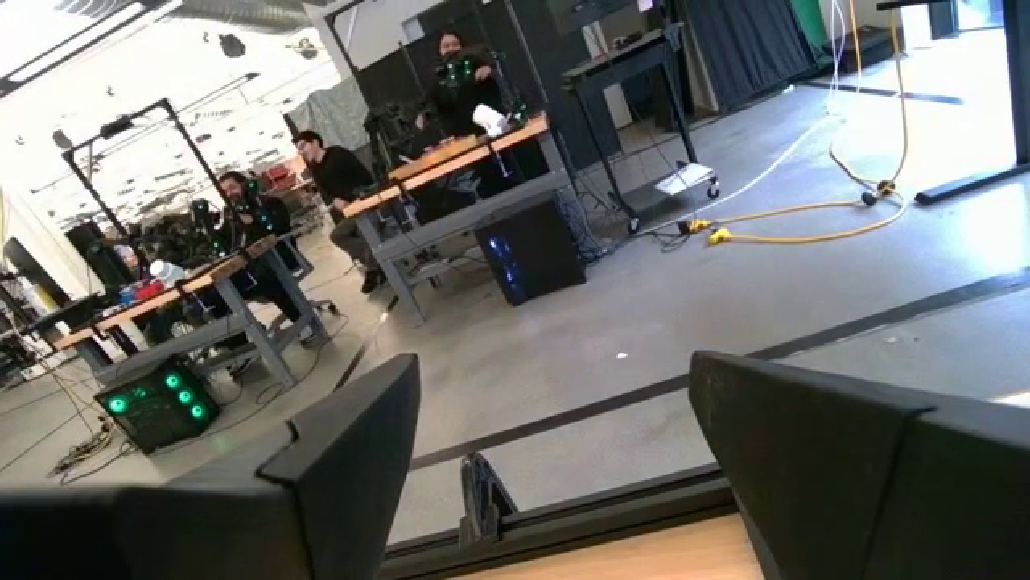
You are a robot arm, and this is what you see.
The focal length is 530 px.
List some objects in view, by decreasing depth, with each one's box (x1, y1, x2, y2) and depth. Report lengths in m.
1. black curtain: [687, 0, 816, 111]; 4.358 m
2. black curtain: [409, 0, 621, 169]; 3.534 m
3. black computer tower: [95, 359, 220, 454]; 3.185 m
4. wooden workbench: [55, 235, 277, 350]; 2.895 m
5. black rolling cart: [563, 23, 721, 234]; 2.824 m
6. black computer tower: [475, 197, 586, 304]; 2.793 m
7. wooden workbench: [344, 114, 549, 218]; 2.779 m

